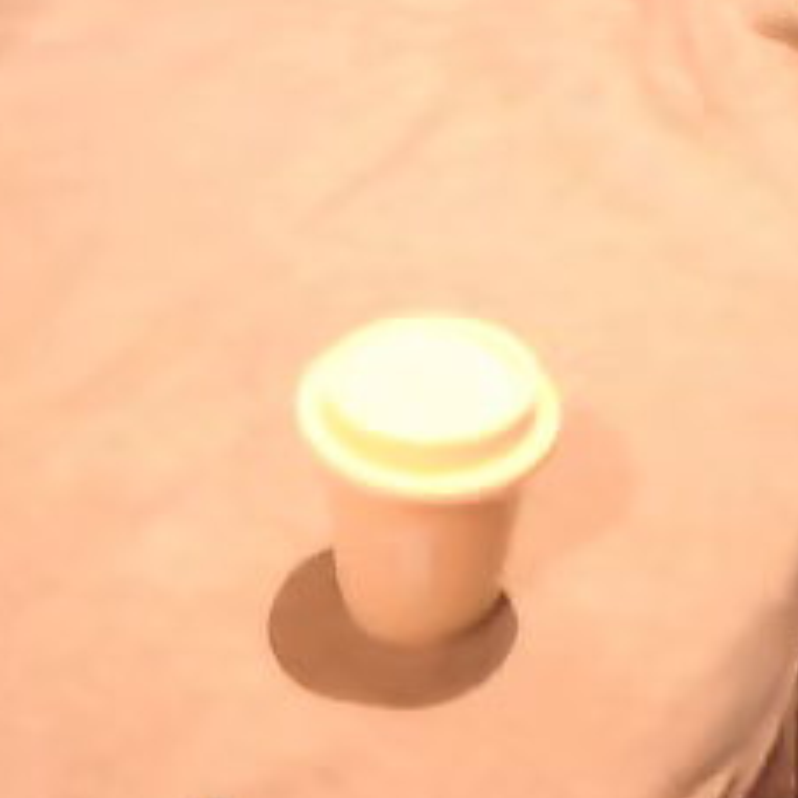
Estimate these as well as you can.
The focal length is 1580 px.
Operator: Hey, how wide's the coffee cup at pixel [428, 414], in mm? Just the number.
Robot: 31
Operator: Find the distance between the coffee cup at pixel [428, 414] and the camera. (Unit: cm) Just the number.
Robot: 21.1
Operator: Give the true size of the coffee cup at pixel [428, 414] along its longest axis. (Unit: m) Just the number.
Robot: 0.046
